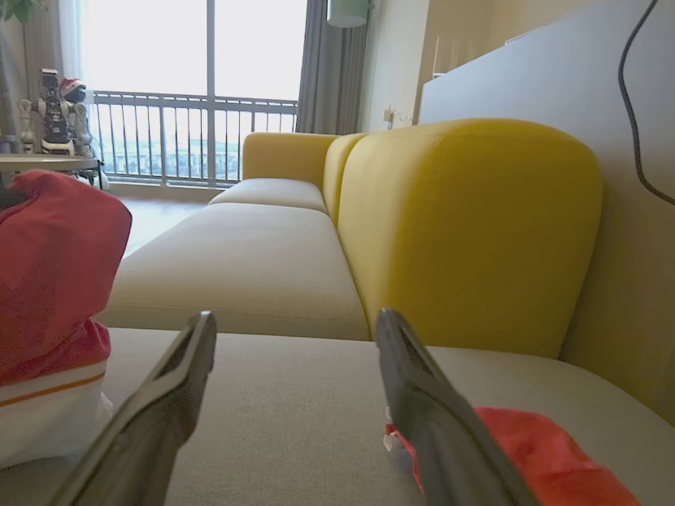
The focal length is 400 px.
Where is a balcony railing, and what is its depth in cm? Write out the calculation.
Pixel: (156, 147)
Edges: (189, 184), (194, 96)
Apparent size = sqrt((194 - 189)^2 + (184 - 96)^2) = 88 px
True size: about 86.2 cm
Depth = focal length * true size / apparent size = 400 * 86.2 / 88 = 391.8 cm
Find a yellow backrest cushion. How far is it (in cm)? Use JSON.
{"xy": [471, 193], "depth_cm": 60.8}
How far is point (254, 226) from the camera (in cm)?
129.3
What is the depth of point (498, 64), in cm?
104.1
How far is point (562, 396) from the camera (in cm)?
45.5
